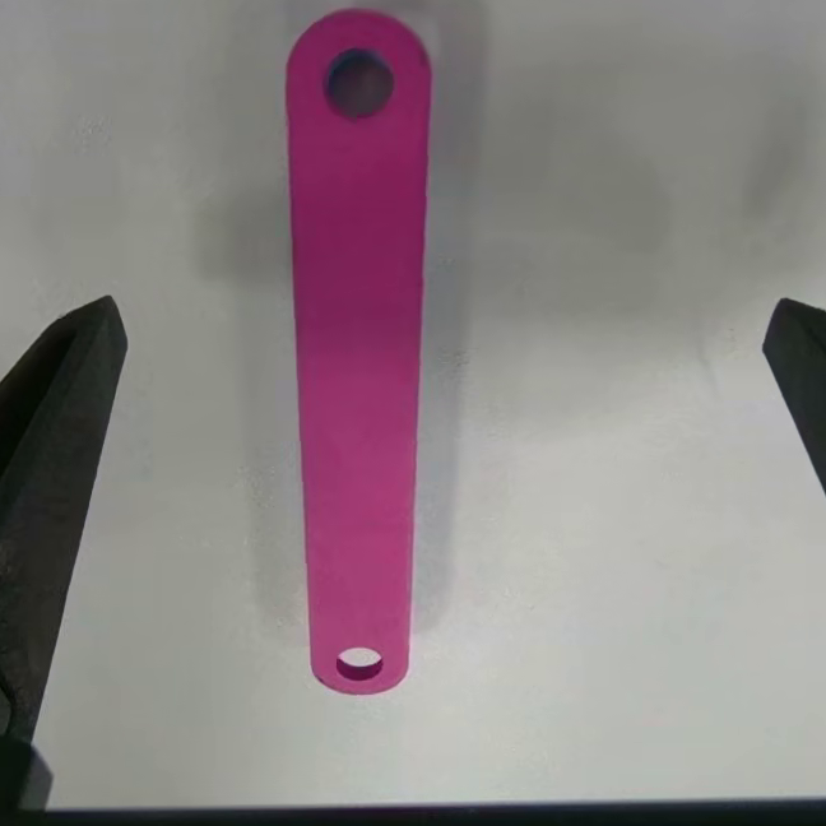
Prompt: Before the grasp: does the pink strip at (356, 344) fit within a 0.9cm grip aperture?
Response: no

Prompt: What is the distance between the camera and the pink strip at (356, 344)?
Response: around 0.131m

